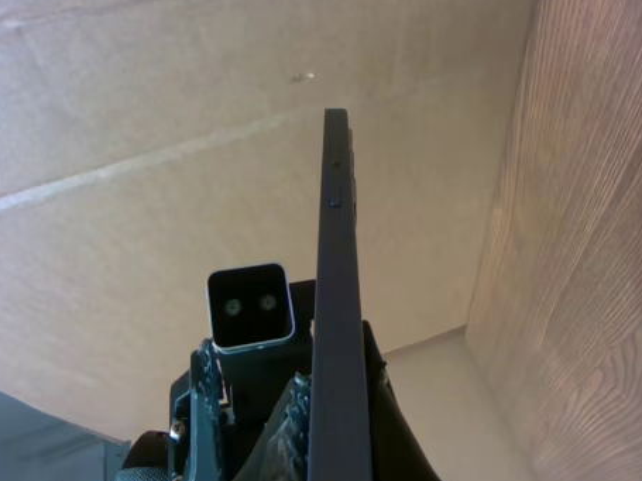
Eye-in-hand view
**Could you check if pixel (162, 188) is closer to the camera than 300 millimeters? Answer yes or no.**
no

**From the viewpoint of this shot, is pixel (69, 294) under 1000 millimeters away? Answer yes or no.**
yes

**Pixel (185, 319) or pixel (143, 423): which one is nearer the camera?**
Pixel (185, 319) is closer to the camera.

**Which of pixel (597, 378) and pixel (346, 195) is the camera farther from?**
I'd go with pixel (597, 378).

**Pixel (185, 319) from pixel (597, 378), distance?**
Straight line: 538 millimeters.

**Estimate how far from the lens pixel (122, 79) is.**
Around 374 millimeters.

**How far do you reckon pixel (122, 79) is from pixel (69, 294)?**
Somewhere around 290 millimeters.

